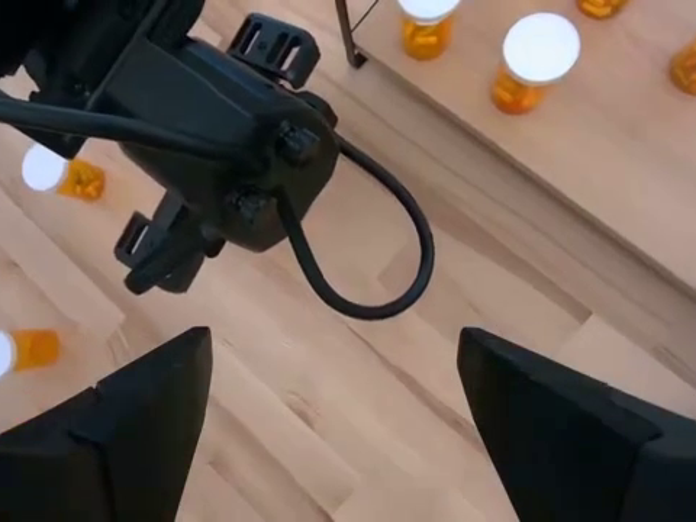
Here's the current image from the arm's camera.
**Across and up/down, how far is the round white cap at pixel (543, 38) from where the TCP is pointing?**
14.6 cm to the right, 8.7 cm up

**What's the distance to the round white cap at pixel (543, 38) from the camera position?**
29.6 cm

